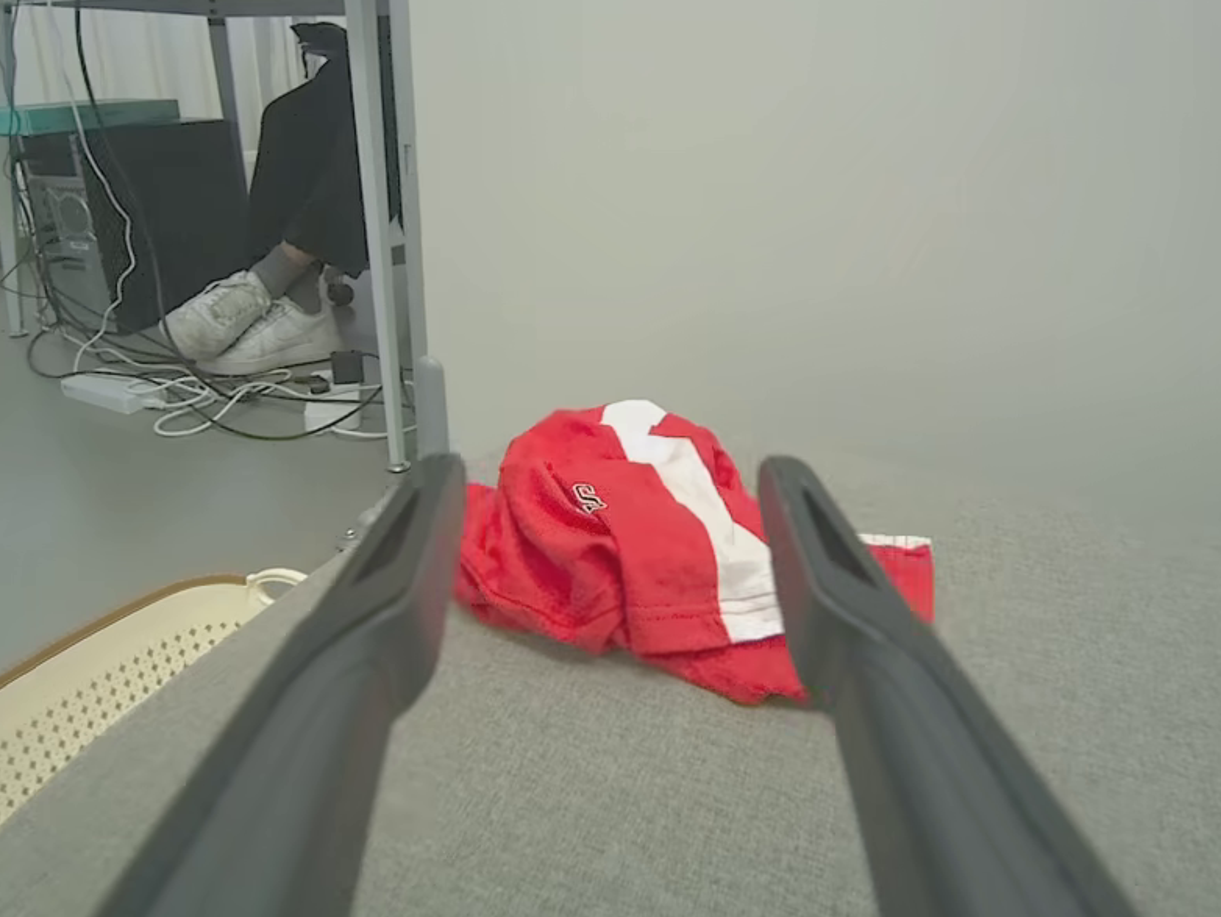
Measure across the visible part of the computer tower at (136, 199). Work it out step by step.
Physical size ≈ 43.9 cm
Edge pixels: (126, 125), (154, 323)
Apparent size = √((154 - 126)² + (323 - 125)²) = 200 px
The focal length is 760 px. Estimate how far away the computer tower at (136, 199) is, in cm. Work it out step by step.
Depth = focal length × physical size / apparent size = 760 × 43.9 / 200 = 166.8 cm
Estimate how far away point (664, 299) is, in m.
0.85
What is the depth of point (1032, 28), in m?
0.62
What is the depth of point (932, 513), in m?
0.43
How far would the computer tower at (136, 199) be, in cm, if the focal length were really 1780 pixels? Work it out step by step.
Depth = focal length × physical size / apparent size = 1780 × 43.9 / 200 = 390.7 cm
